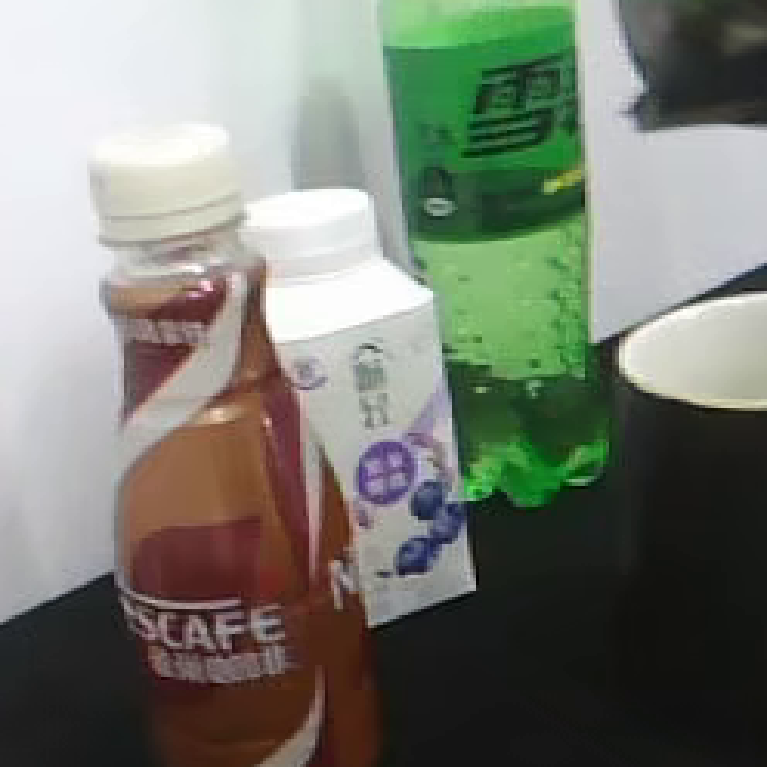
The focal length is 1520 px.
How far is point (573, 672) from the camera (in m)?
0.408
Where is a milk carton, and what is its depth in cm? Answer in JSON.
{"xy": [357, 409], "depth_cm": 41.9}
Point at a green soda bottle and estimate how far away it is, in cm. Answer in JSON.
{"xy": [493, 193], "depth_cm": 46.3}
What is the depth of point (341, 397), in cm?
41.6
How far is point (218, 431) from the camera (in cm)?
32.5
